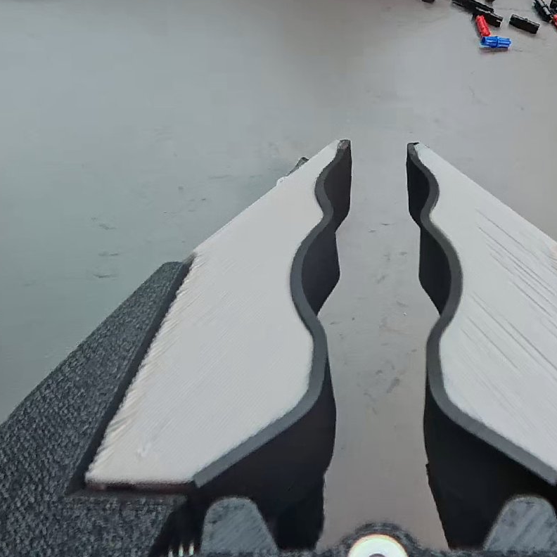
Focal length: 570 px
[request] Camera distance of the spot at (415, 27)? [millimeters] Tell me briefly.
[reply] Roughly 271 mm from the viewpoint.
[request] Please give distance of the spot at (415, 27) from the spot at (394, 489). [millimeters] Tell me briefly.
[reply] Roughly 219 mm.
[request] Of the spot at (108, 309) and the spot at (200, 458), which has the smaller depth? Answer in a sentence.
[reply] That's the spot at (200, 458).
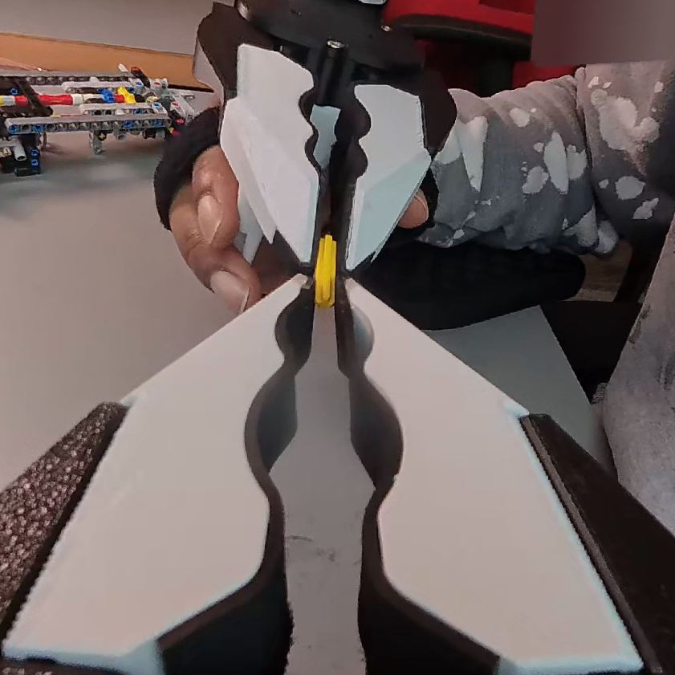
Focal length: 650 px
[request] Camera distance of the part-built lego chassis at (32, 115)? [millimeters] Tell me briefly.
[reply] Roughly 443 mm from the viewpoint.
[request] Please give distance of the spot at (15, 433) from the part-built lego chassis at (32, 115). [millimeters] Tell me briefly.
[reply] Roughly 264 mm.
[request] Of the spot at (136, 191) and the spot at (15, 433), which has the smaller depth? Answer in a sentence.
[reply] That's the spot at (15, 433).
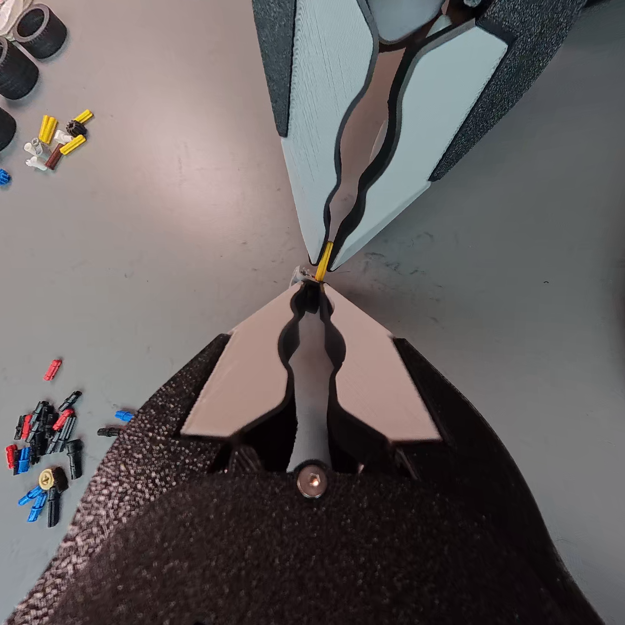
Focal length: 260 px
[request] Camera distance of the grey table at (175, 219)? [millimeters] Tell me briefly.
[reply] Roughly 194 mm from the viewpoint.
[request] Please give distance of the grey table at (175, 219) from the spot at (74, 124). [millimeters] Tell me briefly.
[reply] Roughly 131 mm.
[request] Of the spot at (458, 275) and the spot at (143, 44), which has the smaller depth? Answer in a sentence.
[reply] That's the spot at (458, 275).
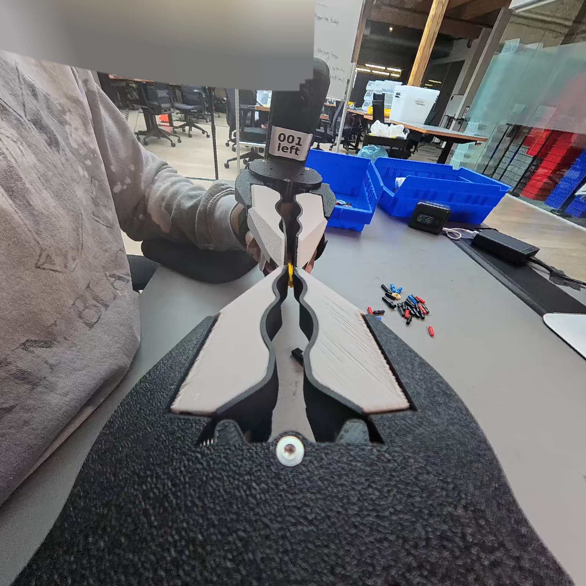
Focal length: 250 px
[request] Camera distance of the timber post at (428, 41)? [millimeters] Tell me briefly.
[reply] Roughly 4132 mm from the viewpoint.
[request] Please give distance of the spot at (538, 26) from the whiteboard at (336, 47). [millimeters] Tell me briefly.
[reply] Roughly 4707 mm.
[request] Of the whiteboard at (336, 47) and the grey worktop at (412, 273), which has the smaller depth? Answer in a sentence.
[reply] That's the grey worktop.
